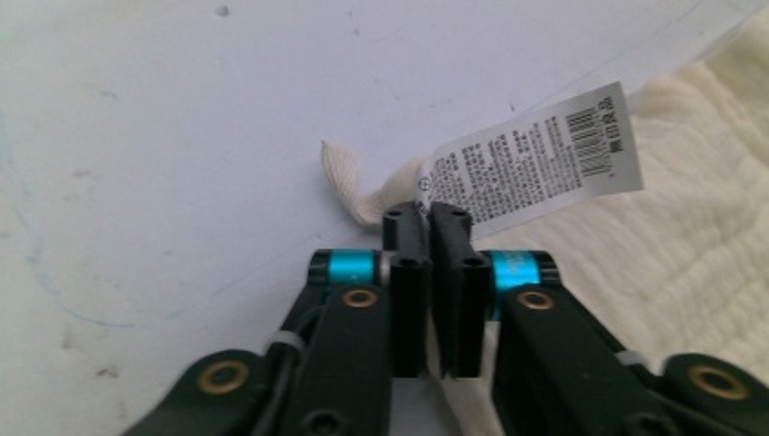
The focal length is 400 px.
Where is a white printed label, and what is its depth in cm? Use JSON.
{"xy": [534, 164], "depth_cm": 10.8}
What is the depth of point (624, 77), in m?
0.15
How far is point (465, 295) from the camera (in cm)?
7.5
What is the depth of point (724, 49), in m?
0.16
